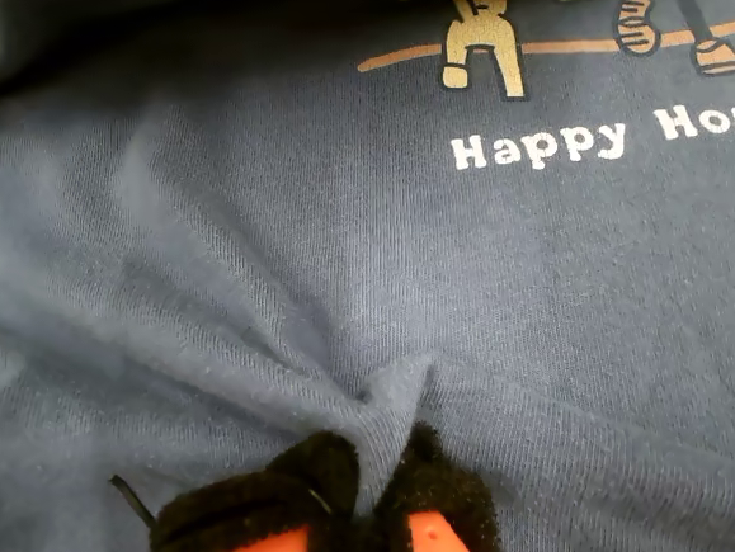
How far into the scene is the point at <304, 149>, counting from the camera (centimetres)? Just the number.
14.1
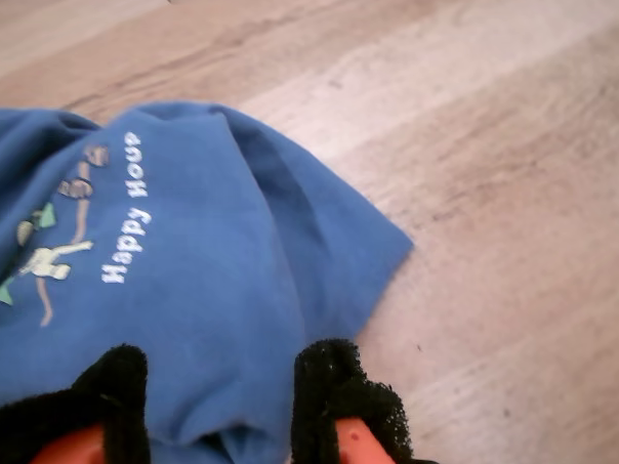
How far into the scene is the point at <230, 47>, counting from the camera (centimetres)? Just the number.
27.0
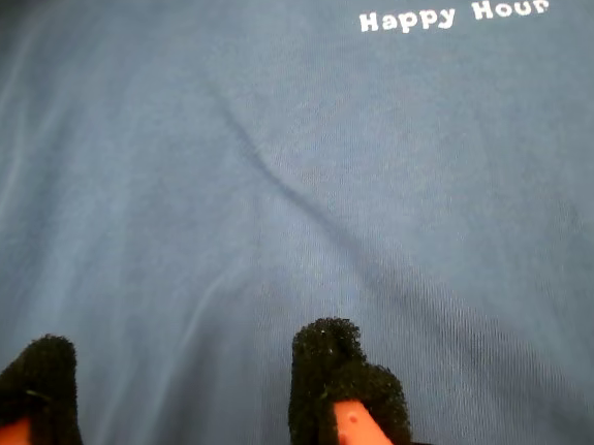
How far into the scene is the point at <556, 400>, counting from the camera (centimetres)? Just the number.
12.3
